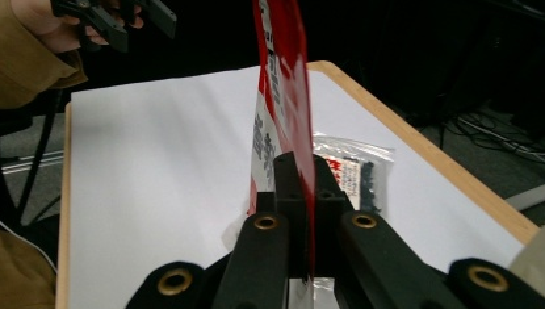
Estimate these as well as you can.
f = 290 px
> What's the depth of pixel (x=49, y=65) in this frame (m)? No need to be exact. Digits only.
0.38
> Which sits closer to the camera, pixel (x=428, y=196) or pixel (x=310, y=216), in this frame?
pixel (x=310, y=216)
> Say the depth of pixel (x=58, y=295). [m] No need to be exact. Digits only.
0.28
> What's the distance from my viewpoint to pixel (x=415, y=195) (m)? No need to be exact. Digits only.
0.41
> Which lies at a shorter distance from the camera: pixel (x=529, y=212) or pixel (x=389, y=97)?
pixel (x=529, y=212)
> What is the direct line distance between pixel (x=415, y=195) and pixel (x=49, y=65) (m)? No need to be exact. Digits only.
0.53
